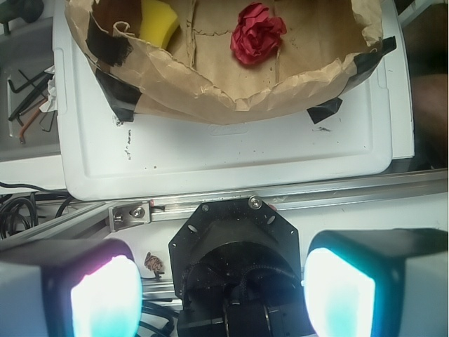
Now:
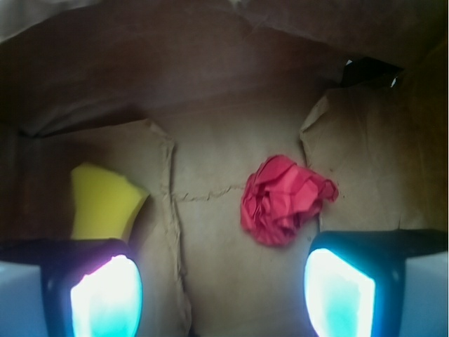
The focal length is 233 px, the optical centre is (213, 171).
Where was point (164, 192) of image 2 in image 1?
[188, 25]
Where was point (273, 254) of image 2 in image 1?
[247, 73]
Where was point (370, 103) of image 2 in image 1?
out of view
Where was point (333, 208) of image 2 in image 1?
[288, 51]
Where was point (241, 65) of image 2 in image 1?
out of view
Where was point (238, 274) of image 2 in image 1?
[224, 80]
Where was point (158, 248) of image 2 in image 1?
[180, 57]
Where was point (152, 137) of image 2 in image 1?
out of view
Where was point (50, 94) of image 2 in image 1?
out of view
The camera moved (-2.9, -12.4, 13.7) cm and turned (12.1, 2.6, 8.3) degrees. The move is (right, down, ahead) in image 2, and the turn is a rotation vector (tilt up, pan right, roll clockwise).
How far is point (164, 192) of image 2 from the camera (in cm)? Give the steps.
In image 1: (188, 25)
Lens distortion: small
Corrected for the turn = (188, 25) rotated by (-12.1, -2.6, -8.3) degrees = (165, 91)
Shift in y = 91 - 192 = -101 px
Pixels from centre = 91 - 171 = -80 px
Depth = (focal length · move down - pixels from centre · move ahead) / shift = (233 · (-12.4) - (-80) · 13.7) / (-101) = (-2889.2 - (-1096)) / (-101) = -1793.2 / (-101) = 17.8 cm
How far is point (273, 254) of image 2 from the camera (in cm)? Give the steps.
In image 1: (247, 73)
Lens distortion: small
Corrected for the turn = (247, 73) rotated by (-12.1, -2.6, -8.3) degrees = (224, 124)
Shift in y = 124 - 254 = -130 px
Pixels from centre = 124 - 171 = -47 px
Depth = (focal length · move down - pixels from centre · move ahead) / shift = (233 · (-12.4) - (-47) · 13.7) / (-130) = (-2889.2 - (-643.9)) / (-130) = -2245.3 / (-130) = 17.3 cm
